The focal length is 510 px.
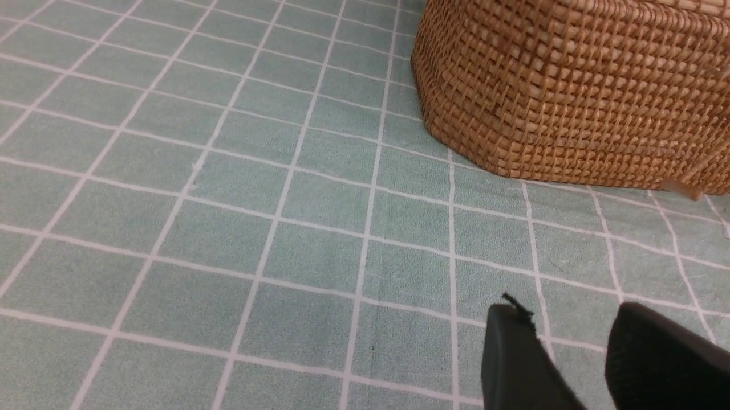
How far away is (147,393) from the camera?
19.1 centimetres

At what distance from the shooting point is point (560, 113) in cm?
29.8

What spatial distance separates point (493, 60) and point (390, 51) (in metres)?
0.141

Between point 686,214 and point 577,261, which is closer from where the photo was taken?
point 577,261

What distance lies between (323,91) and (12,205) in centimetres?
19.6

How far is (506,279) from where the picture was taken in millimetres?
269

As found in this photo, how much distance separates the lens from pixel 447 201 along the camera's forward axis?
304 mm

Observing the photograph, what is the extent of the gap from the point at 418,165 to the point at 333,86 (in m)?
0.093

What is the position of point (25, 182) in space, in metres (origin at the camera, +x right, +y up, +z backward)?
(-0.165, 0.014, -0.249)

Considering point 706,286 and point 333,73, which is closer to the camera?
point 706,286

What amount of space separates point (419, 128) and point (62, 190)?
0.214 m

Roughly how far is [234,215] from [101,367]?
93mm

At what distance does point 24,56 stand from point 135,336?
0.711 feet

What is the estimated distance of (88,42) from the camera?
1.113 ft

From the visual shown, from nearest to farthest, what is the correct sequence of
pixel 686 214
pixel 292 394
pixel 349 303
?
pixel 292 394, pixel 349 303, pixel 686 214

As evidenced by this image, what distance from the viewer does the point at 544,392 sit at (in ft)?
0.257

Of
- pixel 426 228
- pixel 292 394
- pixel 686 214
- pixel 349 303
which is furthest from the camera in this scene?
pixel 686 214

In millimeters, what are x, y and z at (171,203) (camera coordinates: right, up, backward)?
(-98, 4, -258)

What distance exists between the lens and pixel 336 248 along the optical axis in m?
0.260

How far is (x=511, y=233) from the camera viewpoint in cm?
29.5

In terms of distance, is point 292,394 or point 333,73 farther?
point 333,73

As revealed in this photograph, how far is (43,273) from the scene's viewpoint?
217 mm

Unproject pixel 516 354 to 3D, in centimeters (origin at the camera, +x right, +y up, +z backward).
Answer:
(2.6, -2.5, -8.9)
